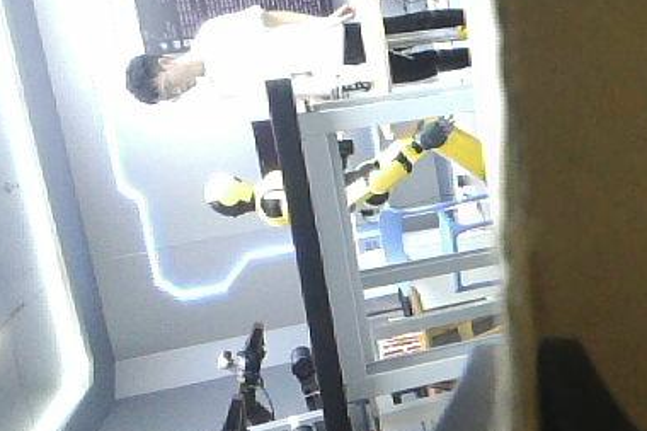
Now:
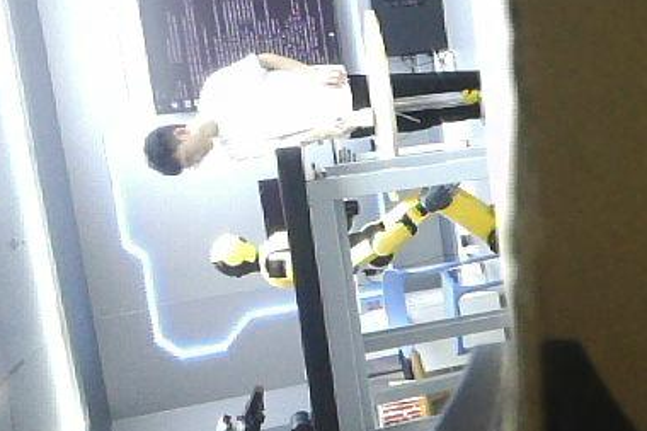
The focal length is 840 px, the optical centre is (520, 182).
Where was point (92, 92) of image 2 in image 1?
[80, 33]
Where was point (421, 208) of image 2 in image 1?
[416, 146]
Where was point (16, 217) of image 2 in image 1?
[8, 160]
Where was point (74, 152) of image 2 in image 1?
[64, 94]
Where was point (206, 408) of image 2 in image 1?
[209, 346]
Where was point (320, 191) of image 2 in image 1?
[313, 124]
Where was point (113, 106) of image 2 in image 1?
[101, 47]
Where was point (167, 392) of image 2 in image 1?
[169, 332]
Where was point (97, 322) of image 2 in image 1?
[96, 265]
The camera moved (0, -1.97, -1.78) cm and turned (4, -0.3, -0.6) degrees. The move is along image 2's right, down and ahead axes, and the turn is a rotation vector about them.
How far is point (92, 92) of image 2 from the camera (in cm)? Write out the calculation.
Same point in image 1: (80, 33)
Lens distortion: small
Without the rotation = (80, 33) rotated by (-4, 0.3, 0.6) degrees = (91, 89)
Shift in y = 89 − 92 = -3 px, too small to triangulate
Depth by eye ≈ 528.7 cm
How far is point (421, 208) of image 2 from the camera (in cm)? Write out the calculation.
Same point in image 1: (416, 146)
Lens distortion: small
Without the rotation = (416, 146) rotated by (-4, 0.3, 0.6) degrees = (421, 204)
Shift in y = 204 − 208 = -4 px, too small to triangulate
Depth by eye ≈ 352.1 cm
